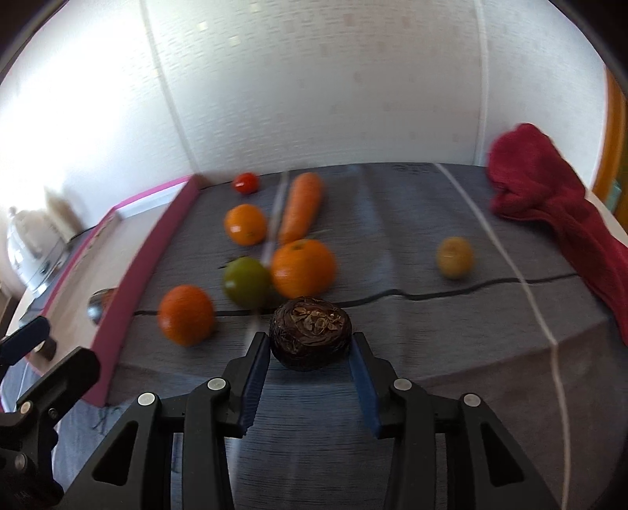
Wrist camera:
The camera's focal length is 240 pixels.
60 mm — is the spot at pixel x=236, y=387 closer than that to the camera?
No.
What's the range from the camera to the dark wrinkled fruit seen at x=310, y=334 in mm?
112 mm.
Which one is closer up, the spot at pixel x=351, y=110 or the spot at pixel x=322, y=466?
The spot at pixel x=322, y=466.
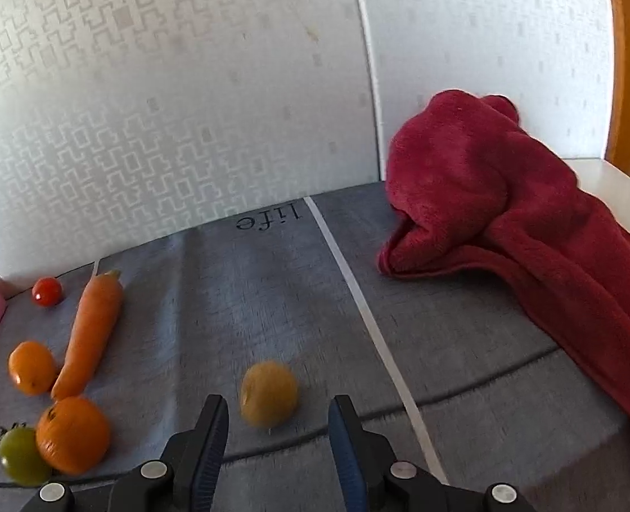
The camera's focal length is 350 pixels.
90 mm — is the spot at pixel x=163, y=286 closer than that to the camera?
No.
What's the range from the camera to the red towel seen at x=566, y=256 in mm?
164 mm.
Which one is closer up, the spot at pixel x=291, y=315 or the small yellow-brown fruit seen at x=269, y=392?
The small yellow-brown fruit seen at x=269, y=392.
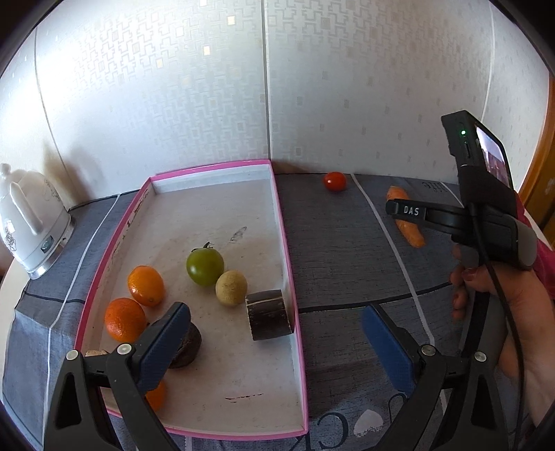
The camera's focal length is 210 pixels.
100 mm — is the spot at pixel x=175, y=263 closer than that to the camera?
No.
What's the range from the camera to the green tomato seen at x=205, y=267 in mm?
165 mm.
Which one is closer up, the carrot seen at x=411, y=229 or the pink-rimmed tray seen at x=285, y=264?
The pink-rimmed tray.
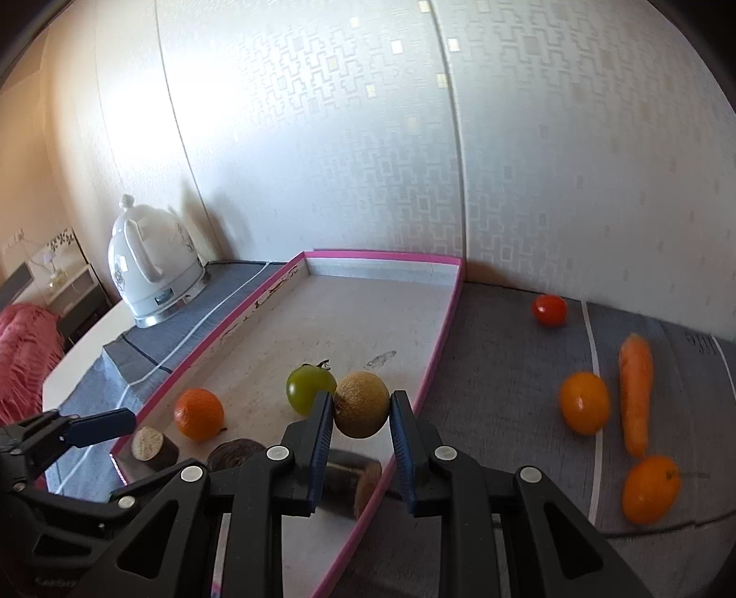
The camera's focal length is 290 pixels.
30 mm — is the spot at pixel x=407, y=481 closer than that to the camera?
No.
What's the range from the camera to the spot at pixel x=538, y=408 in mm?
149 mm.
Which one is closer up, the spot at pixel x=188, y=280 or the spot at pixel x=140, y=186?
The spot at pixel x=188, y=280.
